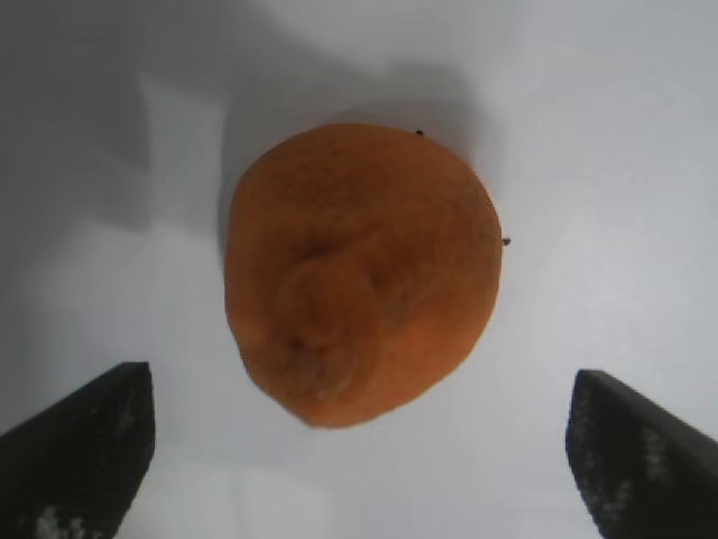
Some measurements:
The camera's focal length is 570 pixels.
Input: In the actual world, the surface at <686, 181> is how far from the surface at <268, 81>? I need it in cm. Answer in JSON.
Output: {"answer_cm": 13}
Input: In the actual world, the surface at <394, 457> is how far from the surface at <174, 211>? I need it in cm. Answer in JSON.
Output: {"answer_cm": 11}
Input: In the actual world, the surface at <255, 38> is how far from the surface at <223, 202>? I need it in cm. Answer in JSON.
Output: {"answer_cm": 5}
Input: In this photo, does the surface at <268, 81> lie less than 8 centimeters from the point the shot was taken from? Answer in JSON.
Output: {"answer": false}
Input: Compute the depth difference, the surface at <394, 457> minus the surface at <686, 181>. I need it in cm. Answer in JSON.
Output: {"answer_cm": 3}
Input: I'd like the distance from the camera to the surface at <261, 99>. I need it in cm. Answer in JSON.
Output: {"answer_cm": 18}
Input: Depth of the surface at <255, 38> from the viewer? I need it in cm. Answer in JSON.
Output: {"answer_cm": 17}
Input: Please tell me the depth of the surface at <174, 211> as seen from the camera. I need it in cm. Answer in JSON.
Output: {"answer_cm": 19}
